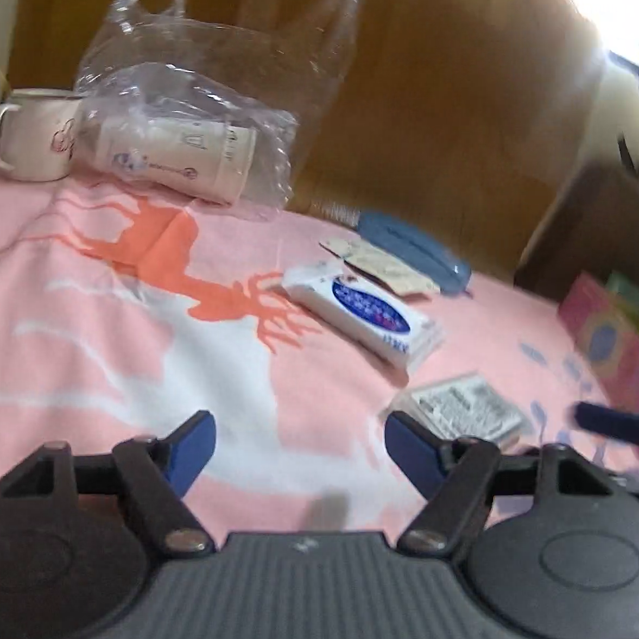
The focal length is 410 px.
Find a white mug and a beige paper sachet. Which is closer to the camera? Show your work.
White mug: pixel (36, 134), depth ~ 26.9 cm
Beige paper sachet: pixel (380, 265), depth ~ 35.8 cm
Comparison: 26.9 < 35.8
Answer: white mug
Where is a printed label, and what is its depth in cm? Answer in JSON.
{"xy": [467, 407], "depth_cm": 21.5}
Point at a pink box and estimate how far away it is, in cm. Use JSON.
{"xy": [622, 343], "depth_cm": 33.0}
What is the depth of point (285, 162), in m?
0.37
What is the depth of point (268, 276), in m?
0.28
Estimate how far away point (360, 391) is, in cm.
20.8
